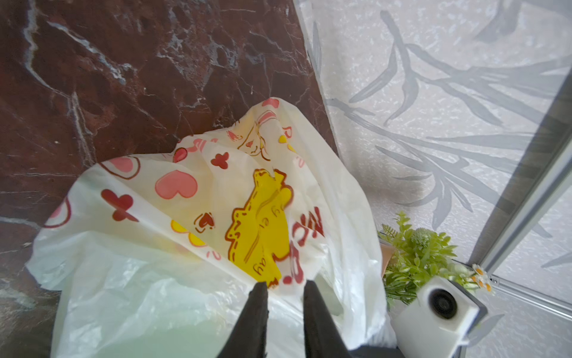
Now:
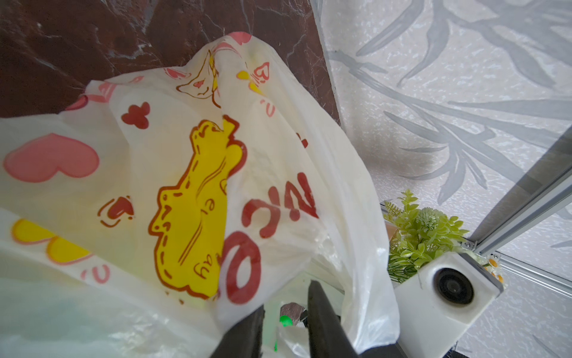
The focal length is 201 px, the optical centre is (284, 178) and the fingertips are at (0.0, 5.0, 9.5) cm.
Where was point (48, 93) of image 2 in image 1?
[141, 130]
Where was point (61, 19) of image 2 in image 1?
[157, 85]
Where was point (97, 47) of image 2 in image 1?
[173, 101]
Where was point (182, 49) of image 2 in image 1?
[224, 100]
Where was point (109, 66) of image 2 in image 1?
[178, 112]
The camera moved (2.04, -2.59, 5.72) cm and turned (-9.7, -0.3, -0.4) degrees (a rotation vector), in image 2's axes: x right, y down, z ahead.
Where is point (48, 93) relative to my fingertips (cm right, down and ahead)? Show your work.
Match in image 1: (141, 130)
Lens distortion: small
With the camera's turn undone = (141, 130) rotated by (9.7, 0.3, 0.4) degrees = (135, 91)
Parallax in x = 135 - 48 = 87 px
Pixels from centre = 135 - 284 = -149 px
Depth = (focal length × move right - pixels from centre × move ahead) / parallax = (201 × 2.04 - (-149) × 5.72) / 87 = (410.04 - (-852.28)) / 87 = 1262.32 / 87 = 14.5 cm
Right of the camera ≈ -17.2 cm
Down from the camera ≈ -5.8 cm
From the fingertips = (right, down, depth) - fingertips = (-17.2, -5.8, 14.5) - (0.0, 5.0, 9.5) = (-17.2, -10.8, 5.0) cm
If I closed now, would that point be between the fingertips? no
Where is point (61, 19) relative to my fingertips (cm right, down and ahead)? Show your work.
Match in image 1: (157, 85)
Lens distortion: small
With the camera's turn undone = (157, 85) rotated by (9.7, 0.3, 0.4) degrees = (146, 39)
Parallax in x = 146 - 61 = 85 px
Pixels from centre = 146 - 284 = -138 px
Depth = (focal length × move right - pixels from centre × move ahead) / parallax = (201 × 2.04 - (-138) × 5.72) / 85 = (410.04 - (-789.36)) / 85 = 1199.4 / 85 = 14.1 cm
Right of the camera ≈ -15.8 cm
Down from the camera ≈ -10.5 cm
From the fingertips = (right, down, depth) - fingertips = (-15.8, -10.5, 14.1) - (0.0, 5.0, 9.5) = (-15.8, -15.5, 4.6) cm
If I closed now, would that point be between the fingertips? no
